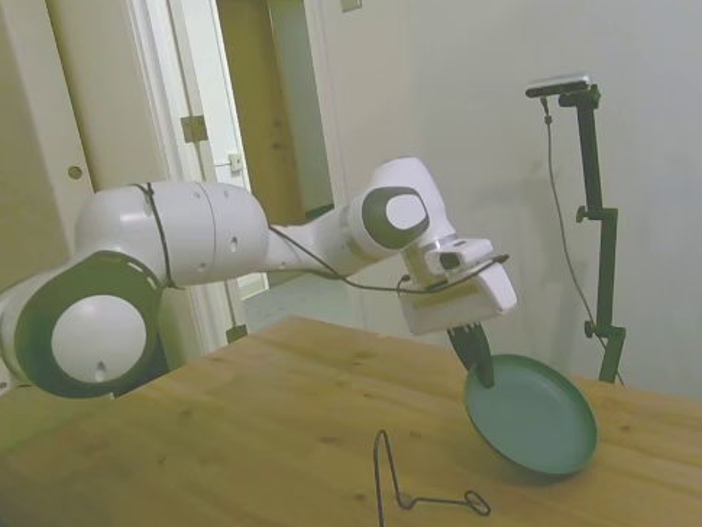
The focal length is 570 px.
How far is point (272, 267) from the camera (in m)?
0.736
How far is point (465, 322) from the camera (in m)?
0.805
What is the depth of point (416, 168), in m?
0.792
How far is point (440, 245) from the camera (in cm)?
78.3
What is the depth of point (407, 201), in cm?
73.9
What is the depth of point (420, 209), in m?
0.750
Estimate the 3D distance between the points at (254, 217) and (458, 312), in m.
0.342
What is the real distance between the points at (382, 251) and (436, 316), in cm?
16.2
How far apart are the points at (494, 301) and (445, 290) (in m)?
0.087
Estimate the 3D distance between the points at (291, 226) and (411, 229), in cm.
16.5
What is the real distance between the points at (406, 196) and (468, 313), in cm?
18.5
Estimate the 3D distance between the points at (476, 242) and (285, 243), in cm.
25.5
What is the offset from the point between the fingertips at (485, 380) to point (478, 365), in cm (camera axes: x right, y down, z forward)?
-1.3, -2.3, -1.3
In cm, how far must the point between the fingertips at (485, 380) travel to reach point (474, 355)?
4.4
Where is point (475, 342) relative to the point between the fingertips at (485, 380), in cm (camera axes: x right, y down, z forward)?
-1.9, -5.8, -2.2
